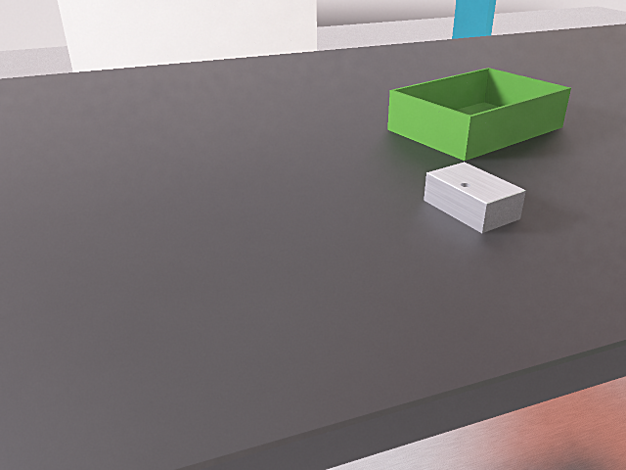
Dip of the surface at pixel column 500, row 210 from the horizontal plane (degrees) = 90
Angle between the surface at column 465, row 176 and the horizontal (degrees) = 0
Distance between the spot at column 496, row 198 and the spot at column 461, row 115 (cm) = 13.8
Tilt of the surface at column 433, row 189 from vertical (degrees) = 0
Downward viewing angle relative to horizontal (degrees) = 30
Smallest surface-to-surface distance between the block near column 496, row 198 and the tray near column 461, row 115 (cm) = 6.3
